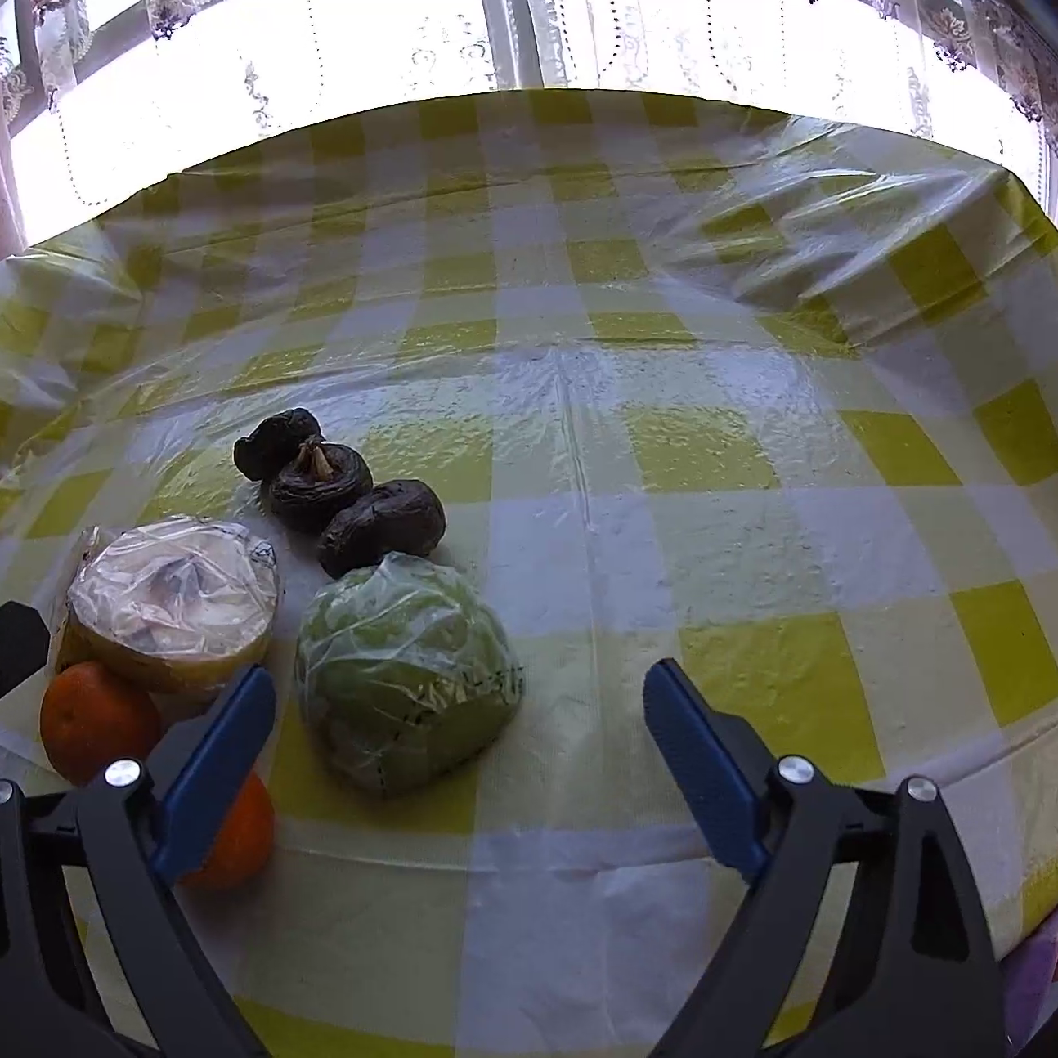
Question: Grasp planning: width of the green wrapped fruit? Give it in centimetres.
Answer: 5.4 cm

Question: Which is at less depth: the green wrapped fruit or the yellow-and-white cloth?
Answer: The green wrapped fruit

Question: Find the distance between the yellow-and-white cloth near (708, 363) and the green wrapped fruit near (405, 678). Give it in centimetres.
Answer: 22.2 cm

